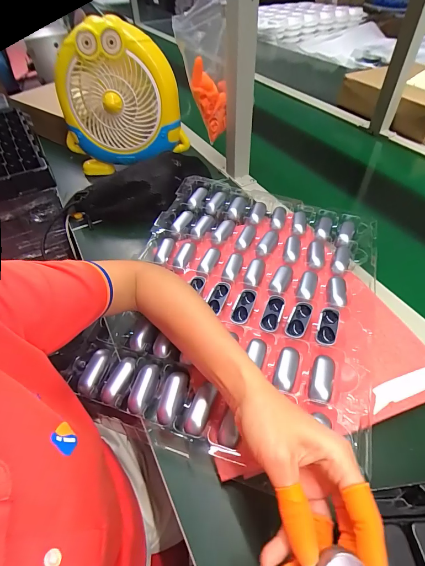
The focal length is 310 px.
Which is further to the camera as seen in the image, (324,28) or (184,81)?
(324,28)

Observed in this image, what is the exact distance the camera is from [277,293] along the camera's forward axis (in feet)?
1.39

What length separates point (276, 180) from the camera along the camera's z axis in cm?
81.4

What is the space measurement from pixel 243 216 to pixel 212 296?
0.580 ft

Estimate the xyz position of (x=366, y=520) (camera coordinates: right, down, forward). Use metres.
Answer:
(0.091, 0.141, 0.184)

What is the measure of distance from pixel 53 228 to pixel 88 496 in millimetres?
605

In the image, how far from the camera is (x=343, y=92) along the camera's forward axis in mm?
952

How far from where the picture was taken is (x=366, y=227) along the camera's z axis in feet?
1.64

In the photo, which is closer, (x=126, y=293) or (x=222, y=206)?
(x=126, y=293)

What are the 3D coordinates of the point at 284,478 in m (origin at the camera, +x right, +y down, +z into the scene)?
(0.046, 0.124, 0.197)

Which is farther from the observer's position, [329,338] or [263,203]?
[263,203]

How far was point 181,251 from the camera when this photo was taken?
1.579 feet

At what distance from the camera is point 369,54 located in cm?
121.9

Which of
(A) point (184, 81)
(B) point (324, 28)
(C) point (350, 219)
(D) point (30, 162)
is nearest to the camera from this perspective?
(C) point (350, 219)

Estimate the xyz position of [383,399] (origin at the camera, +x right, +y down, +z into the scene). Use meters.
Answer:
(0.188, 0.128, 0.341)

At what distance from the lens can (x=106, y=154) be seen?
68.9cm

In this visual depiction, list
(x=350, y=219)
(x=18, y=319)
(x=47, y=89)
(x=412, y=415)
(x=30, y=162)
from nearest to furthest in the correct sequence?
(x=18, y=319) → (x=412, y=415) → (x=350, y=219) → (x=30, y=162) → (x=47, y=89)

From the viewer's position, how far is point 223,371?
275 mm

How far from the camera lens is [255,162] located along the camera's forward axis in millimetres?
800

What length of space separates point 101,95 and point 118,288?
1.562 ft

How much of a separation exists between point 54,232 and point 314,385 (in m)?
0.65

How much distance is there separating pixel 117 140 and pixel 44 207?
0.22 meters

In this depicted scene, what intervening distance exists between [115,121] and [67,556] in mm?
677
